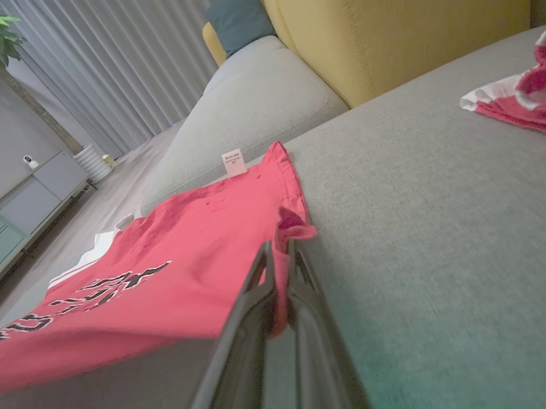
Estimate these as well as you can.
> Tell me how far into the scene pixel 147,226 sits, measured from the camera. Answer in m. Number only.
0.364
> Distance from camera to pixel 375,357: does it exceed 0.3 meters? Answer yes or no.
no
> Could you tell me how far apart pixel 375,357 and pixel 261,194 really are? Answer in m. Number only.
0.188
> Give me the depth of pixel 207,71. Answer in m. Number only.
3.514
> What's the 3D distance pixel 467,87 to pixel 207,71? Answer in m. Number only.
3.681
> nearer the camera? pixel 467,87 or pixel 167,391
pixel 167,391
> quick check: pixel 128,72 or pixel 261,194 closer to cam?
pixel 261,194
